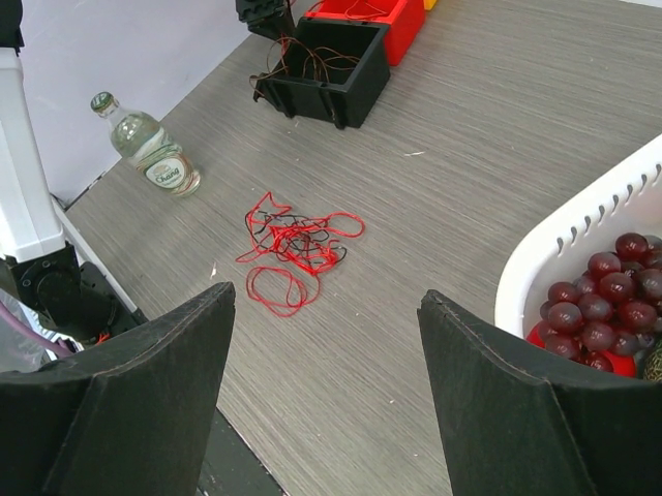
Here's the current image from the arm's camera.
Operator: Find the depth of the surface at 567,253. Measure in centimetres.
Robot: It's roughly 27.4 centimetres from the lens.
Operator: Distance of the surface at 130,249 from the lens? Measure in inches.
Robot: Close to 22.6 inches.
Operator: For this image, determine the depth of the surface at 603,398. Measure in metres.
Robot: Somewhere near 0.050 metres.
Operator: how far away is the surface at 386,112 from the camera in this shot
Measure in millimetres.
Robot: Somewhere near 547 millimetres.
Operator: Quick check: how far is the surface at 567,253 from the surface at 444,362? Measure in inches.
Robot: Roughly 8.0 inches.
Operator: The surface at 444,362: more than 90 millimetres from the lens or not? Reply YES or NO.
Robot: YES.
